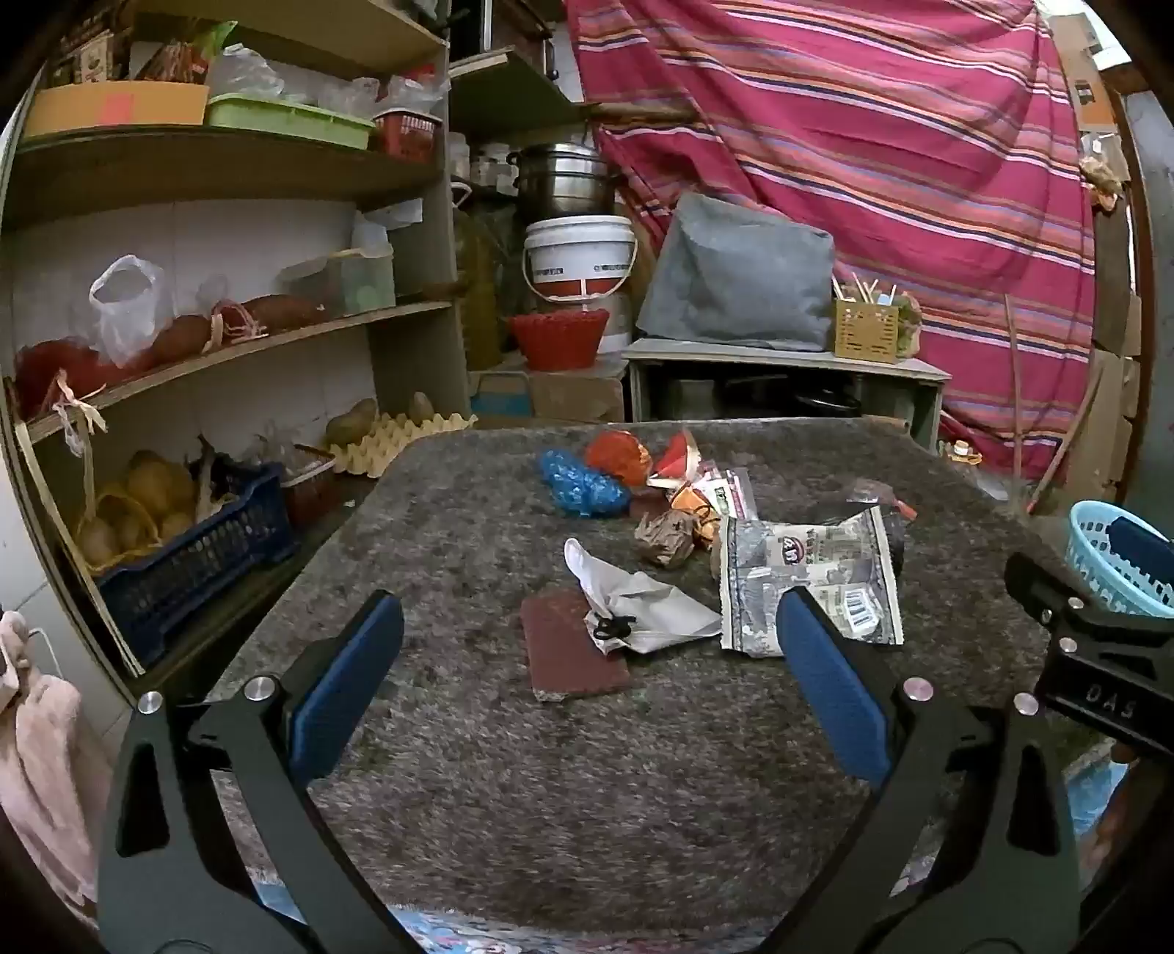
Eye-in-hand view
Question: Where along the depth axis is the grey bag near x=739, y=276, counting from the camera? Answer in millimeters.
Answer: About 940 mm

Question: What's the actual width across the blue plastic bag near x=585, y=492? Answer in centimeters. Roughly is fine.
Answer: About 5 cm

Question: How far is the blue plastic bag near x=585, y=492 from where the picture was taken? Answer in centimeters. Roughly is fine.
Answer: About 41 cm

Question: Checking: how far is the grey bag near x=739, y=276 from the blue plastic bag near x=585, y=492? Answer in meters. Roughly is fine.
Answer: About 0.79 m

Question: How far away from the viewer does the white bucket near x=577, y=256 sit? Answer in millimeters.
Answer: About 1073 mm

